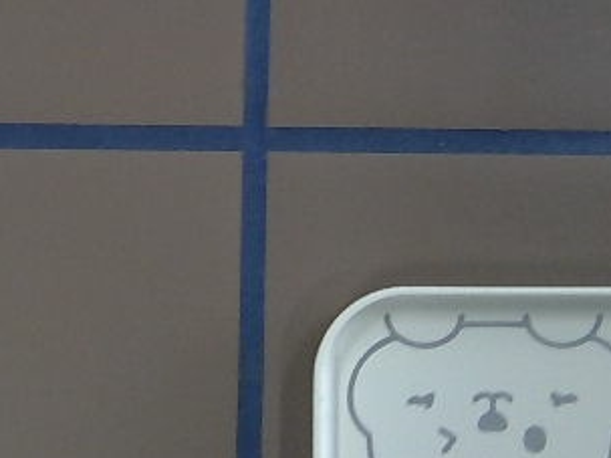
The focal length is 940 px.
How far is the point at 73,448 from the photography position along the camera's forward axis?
0.362 m

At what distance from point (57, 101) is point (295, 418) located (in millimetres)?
156

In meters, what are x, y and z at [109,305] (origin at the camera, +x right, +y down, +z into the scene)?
(-0.077, 0.030, 0.363)

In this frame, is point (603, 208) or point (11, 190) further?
point (603, 208)

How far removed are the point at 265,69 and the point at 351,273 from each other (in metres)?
0.088

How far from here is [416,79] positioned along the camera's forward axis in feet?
1.241

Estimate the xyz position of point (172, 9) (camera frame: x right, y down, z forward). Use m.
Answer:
(-0.052, -0.087, 0.365)

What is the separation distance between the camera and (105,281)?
0.363 meters

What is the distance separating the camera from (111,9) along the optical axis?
1.188 ft

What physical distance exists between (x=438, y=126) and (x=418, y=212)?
35 mm

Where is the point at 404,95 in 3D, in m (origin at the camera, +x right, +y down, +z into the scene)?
(0.039, -0.053, 0.378)

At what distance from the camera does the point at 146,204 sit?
0.365m

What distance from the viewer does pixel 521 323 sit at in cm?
38.2

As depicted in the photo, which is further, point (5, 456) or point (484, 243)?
point (484, 243)

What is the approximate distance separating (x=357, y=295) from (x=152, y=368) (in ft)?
0.282

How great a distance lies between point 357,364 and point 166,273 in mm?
83

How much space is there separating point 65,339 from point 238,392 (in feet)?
0.233

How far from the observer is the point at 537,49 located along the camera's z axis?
384 millimetres

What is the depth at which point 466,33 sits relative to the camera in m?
0.381

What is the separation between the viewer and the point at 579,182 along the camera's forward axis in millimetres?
387
